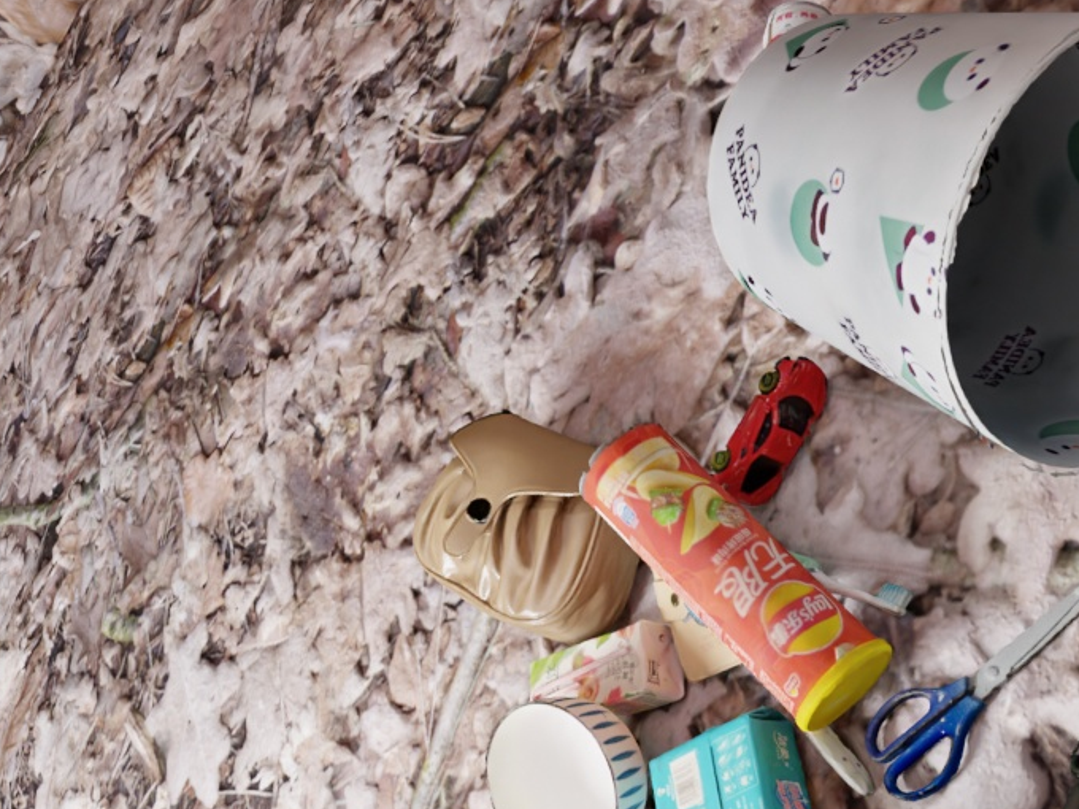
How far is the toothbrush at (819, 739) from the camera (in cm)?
90.7
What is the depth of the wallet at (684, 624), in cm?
96.6
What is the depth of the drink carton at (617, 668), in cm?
102.0
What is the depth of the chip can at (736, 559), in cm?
89.3
